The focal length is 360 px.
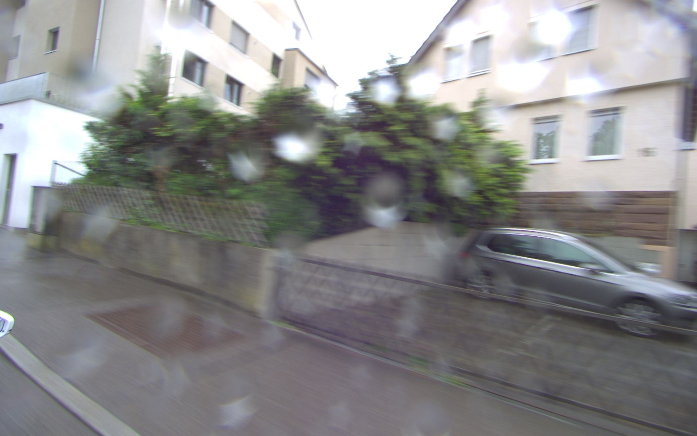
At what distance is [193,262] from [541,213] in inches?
387

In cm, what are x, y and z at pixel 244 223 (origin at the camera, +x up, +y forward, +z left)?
(6, 509, 150)

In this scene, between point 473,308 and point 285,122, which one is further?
point 473,308

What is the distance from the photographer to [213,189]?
6.13 metres

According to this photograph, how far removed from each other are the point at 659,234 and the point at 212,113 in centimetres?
1077

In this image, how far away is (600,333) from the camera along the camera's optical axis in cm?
615

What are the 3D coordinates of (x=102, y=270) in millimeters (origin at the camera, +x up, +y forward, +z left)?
(-765, 6601, 4557)

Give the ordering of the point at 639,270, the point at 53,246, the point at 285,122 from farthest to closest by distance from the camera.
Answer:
the point at 53,246, the point at 639,270, the point at 285,122

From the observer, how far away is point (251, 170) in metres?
5.68

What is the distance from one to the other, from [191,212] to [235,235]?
39.1 inches

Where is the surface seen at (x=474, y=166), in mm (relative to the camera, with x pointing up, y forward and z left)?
(1247, 7638, -2647)

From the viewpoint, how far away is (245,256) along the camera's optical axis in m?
4.95

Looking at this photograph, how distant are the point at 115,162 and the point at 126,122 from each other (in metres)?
0.75

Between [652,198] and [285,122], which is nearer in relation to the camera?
[285,122]

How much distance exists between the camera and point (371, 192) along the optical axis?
5.67 metres

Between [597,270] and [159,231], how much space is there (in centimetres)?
766

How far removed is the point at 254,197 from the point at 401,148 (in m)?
2.60

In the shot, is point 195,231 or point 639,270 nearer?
point 195,231

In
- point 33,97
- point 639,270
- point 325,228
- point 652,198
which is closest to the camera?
point 325,228

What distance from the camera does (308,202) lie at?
5315mm

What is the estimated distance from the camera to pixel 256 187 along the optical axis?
5379mm

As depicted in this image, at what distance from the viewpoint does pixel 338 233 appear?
627cm

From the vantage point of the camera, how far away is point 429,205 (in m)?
7.03
